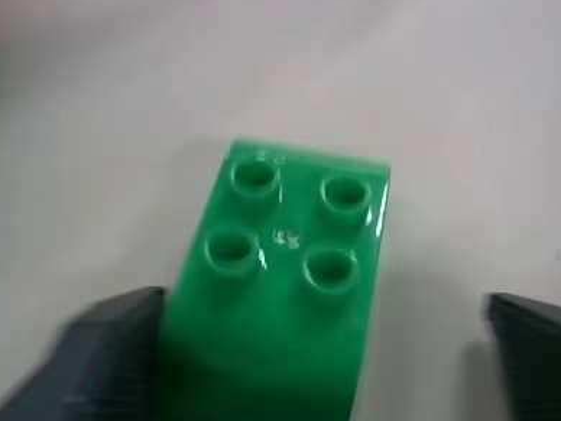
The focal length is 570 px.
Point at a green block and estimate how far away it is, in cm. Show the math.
Location: (281, 287)
Opposite edges: (179, 276), (370, 319)
Size in the image = sqrt((370 - 179)**2 + (319 - 276)**2) = 196 px
Real size ~ 3.0 cm
Depth = focal length * real size / size in the image = 570 * 3.0 / 196 = 8.7 cm
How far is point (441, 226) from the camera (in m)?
0.115
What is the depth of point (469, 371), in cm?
10.0
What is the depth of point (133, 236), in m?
0.116
